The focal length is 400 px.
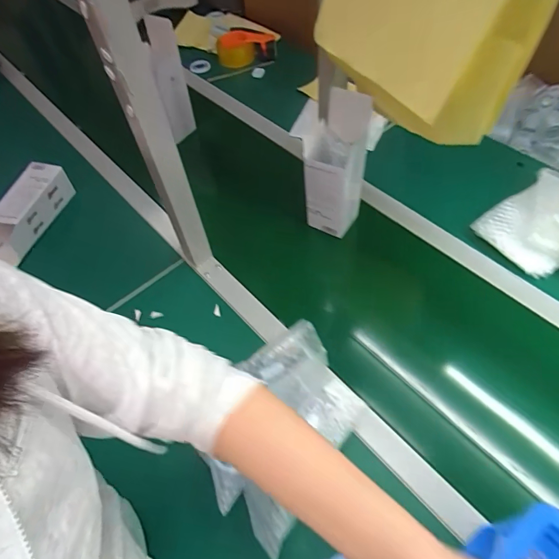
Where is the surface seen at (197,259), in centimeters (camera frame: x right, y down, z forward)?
(-14.7, -3.6, 73.0)

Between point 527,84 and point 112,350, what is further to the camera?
point 527,84

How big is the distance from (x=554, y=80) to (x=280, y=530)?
1505 mm

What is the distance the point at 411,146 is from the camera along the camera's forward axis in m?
1.012

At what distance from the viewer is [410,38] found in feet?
2.828

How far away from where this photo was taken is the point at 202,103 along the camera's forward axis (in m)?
1.036

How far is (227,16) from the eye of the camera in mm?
1188

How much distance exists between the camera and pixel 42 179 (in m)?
0.787

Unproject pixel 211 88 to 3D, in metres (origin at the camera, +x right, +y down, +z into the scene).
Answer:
(-0.171, -0.485, 1.028)

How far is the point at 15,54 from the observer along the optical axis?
1.619m

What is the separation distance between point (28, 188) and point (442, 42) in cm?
88.8

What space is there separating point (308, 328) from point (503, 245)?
0.386 m

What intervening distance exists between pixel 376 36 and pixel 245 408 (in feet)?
2.807

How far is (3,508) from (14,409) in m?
0.041

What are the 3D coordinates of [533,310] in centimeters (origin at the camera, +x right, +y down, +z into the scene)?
(41.0, 5.0, 65.4)

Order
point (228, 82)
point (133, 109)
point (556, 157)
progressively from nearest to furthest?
1. point (133, 109)
2. point (228, 82)
3. point (556, 157)

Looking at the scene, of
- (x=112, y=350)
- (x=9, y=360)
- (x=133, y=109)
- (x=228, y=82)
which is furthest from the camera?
(x=228, y=82)

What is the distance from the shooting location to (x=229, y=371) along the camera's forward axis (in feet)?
1.113

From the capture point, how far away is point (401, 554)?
0.250 m

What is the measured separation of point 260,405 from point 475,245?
0.573 metres

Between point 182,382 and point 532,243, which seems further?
point 532,243

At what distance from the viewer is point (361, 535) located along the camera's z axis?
264 mm

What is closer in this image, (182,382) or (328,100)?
(182,382)
